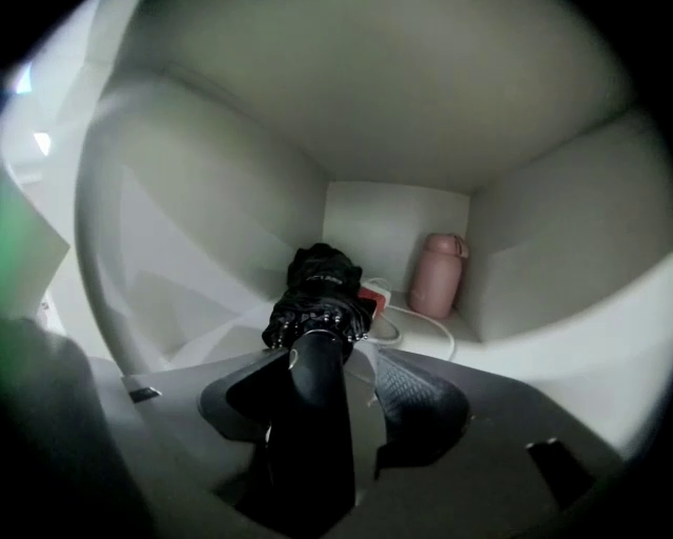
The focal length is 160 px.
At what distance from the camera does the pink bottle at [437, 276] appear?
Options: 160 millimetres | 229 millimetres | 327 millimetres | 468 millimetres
229 millimetres
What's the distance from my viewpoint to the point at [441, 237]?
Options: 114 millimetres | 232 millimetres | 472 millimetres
232 millimetres
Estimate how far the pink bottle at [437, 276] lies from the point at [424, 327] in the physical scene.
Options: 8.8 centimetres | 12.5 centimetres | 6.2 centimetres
8.8 centimetres
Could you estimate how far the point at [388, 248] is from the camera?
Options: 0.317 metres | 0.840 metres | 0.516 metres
0.317 metres
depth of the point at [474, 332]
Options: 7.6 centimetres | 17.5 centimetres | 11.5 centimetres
17.5 centimetres
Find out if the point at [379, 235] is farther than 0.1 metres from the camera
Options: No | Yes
Yes
